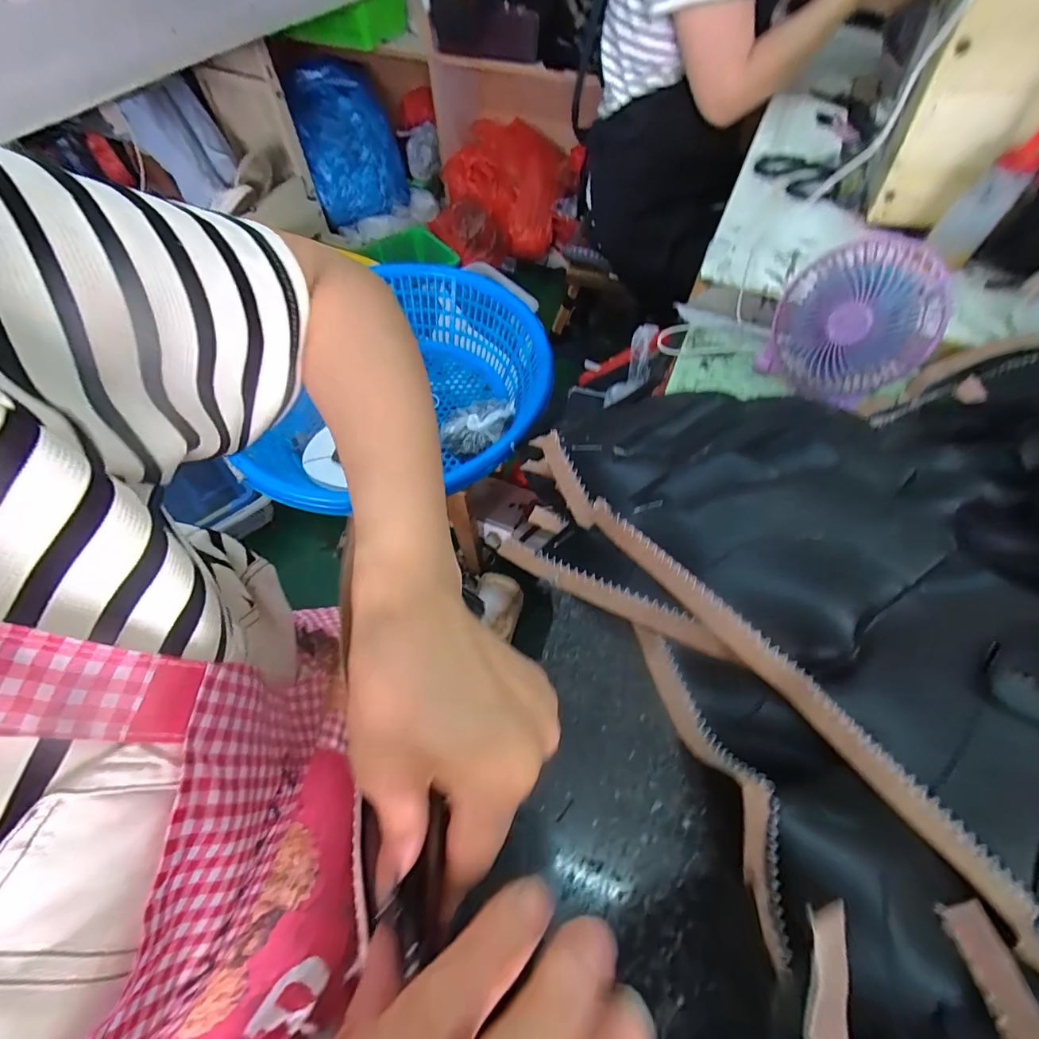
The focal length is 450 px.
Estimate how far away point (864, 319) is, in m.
0.396
